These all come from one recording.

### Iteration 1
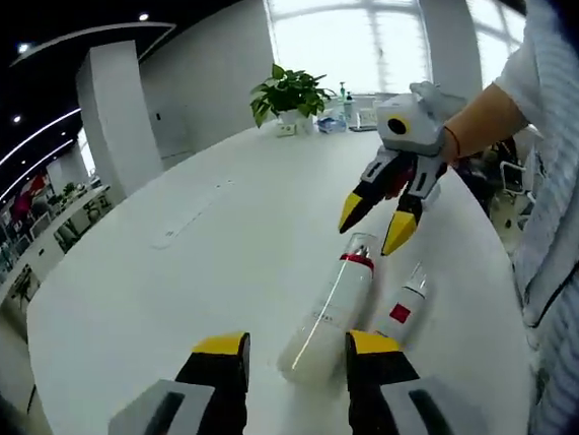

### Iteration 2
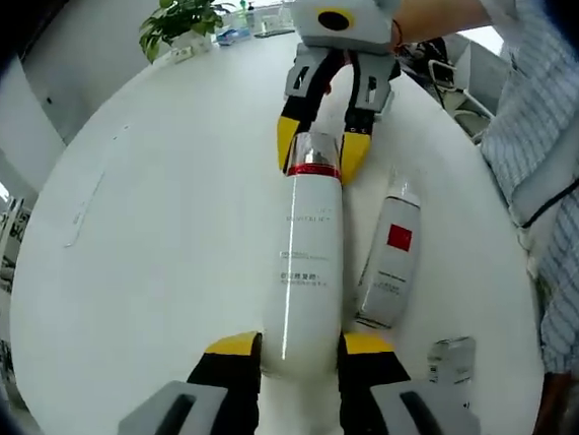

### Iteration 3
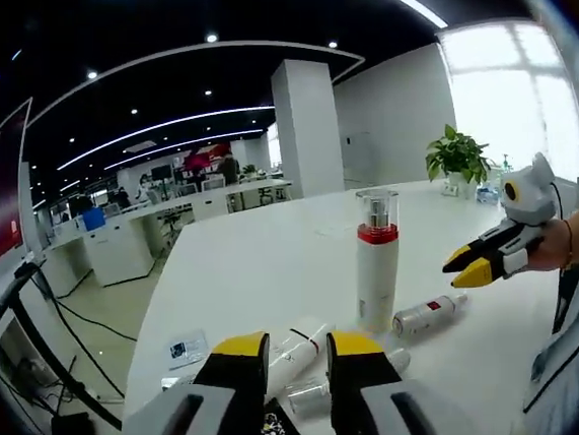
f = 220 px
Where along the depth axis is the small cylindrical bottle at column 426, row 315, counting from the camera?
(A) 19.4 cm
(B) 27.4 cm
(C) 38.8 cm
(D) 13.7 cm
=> (A)
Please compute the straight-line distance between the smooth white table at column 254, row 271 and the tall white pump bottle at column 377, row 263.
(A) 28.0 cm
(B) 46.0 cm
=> (A)
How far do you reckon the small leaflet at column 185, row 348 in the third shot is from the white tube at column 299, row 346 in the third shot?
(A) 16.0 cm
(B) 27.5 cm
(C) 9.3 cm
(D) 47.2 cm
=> (A)
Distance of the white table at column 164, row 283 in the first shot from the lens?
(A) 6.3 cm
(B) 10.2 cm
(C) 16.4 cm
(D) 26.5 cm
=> (D)
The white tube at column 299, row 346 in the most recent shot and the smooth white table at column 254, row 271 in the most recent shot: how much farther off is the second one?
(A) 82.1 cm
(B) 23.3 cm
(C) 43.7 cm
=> (B)
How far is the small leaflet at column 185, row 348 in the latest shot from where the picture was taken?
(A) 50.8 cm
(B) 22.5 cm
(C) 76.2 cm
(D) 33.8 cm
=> (B)
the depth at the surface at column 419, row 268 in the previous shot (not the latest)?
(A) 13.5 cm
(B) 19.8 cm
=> (A)
